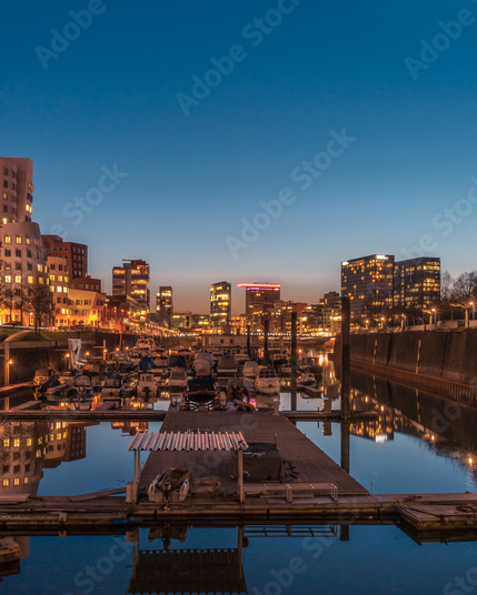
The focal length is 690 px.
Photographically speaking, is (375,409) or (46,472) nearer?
(46,472)

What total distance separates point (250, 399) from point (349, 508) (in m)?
40.7

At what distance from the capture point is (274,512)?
25.4m

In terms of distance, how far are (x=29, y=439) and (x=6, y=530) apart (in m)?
22.4

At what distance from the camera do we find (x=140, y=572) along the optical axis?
21.5 m

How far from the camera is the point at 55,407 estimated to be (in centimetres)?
5524

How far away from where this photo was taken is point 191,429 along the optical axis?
41.7 metres

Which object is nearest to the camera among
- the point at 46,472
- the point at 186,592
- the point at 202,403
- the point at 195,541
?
the point at 186,592

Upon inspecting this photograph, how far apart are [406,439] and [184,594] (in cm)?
3204

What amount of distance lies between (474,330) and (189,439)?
52.8 m

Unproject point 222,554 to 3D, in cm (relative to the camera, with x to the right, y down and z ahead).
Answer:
(-51, 818, 2283)

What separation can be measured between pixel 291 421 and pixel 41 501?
27181mm

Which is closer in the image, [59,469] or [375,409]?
[59,469]

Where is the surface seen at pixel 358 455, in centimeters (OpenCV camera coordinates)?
(728, 952, 4278)

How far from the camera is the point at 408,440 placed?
48.7 m

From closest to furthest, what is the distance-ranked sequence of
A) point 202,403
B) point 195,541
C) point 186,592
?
point 186,592 → point 195,541 → point 202,403

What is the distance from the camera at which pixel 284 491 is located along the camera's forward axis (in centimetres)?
2696

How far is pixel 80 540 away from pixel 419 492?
54.0 feet

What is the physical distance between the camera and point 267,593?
20148 mm

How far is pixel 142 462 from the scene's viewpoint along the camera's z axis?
37598mm

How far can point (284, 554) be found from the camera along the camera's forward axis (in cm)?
2317

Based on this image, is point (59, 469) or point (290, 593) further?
point (59, 469)

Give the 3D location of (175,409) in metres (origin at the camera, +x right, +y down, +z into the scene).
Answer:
(-5.03, 8.75, 55.34)
